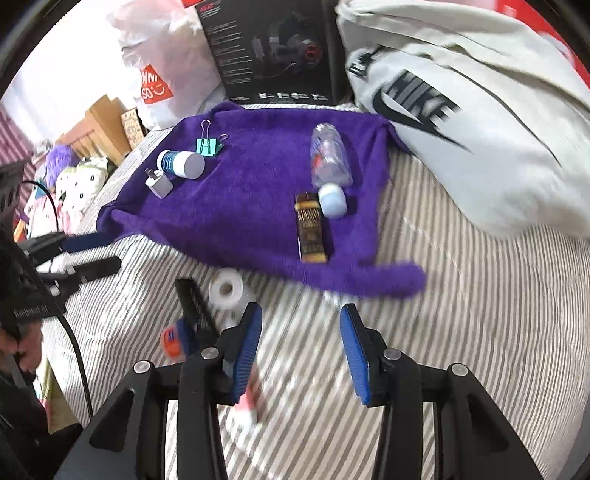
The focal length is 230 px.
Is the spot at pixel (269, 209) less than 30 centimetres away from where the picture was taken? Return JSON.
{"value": true}
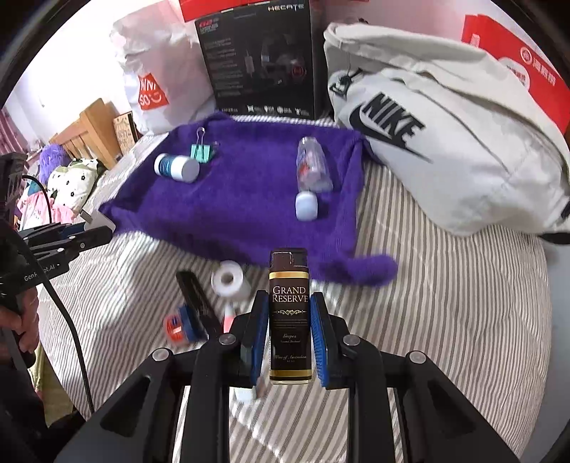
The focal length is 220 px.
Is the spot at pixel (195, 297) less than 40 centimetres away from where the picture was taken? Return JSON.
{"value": true}
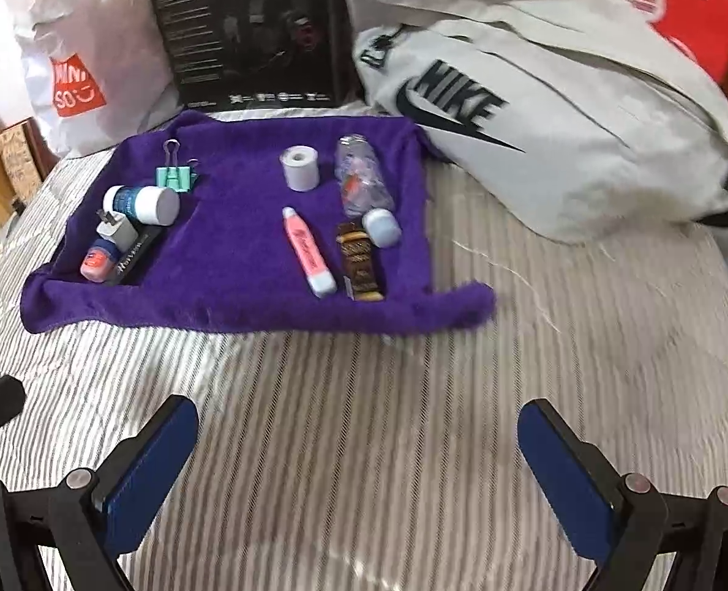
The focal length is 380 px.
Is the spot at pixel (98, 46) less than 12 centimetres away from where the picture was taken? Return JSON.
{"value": false}
